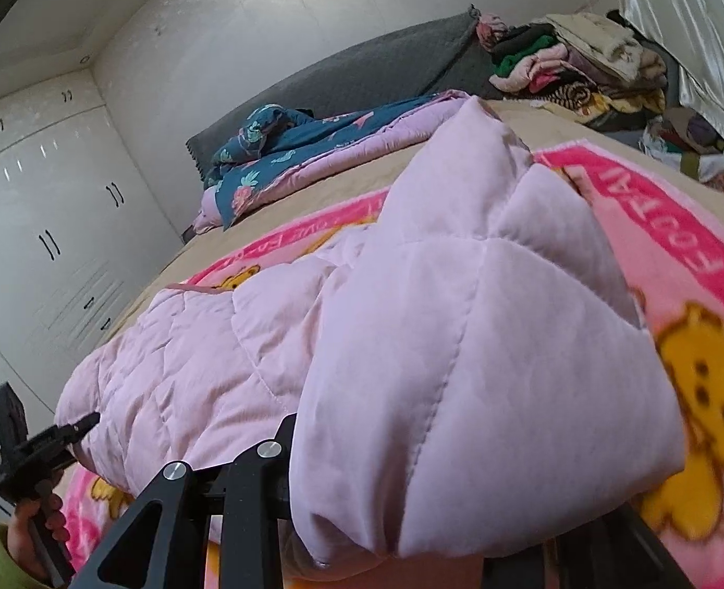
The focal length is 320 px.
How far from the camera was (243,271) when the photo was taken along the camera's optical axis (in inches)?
25.76

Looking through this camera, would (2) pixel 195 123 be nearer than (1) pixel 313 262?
No

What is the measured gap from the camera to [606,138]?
1.785 ft

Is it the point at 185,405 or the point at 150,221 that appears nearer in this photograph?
the point at 185,405

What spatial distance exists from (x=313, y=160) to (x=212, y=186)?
0.75 meters

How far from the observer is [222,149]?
4.814 ft

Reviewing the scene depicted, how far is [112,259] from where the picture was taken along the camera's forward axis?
196.6 centimetres

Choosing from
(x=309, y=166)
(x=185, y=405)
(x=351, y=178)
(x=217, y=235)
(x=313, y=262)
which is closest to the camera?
(x=185, y=405)

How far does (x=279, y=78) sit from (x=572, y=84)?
183.3cm

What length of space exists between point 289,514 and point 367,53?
2165 millimetres

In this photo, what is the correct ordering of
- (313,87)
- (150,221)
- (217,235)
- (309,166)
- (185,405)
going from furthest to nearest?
(150,221) → (313,87) → (217,235) → (309,166) → (185,405)

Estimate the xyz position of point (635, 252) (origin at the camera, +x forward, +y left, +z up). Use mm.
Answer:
(239, -282, 49)

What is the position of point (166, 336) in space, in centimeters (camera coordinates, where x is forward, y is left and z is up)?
(24.0, 17.2, -3.4)

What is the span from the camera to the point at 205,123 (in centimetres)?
204.8

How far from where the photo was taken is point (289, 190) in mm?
1256

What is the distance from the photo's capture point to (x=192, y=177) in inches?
91.72

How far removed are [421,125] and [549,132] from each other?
1.705 ft

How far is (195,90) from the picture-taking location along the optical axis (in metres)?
1.88

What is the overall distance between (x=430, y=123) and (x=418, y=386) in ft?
4.03

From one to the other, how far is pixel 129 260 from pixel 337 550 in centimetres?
284.6

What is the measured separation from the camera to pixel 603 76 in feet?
2.92

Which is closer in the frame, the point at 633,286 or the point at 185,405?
the point at 185,405

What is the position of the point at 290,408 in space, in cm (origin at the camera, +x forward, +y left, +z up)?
(13.1, 3.2, -4.9)
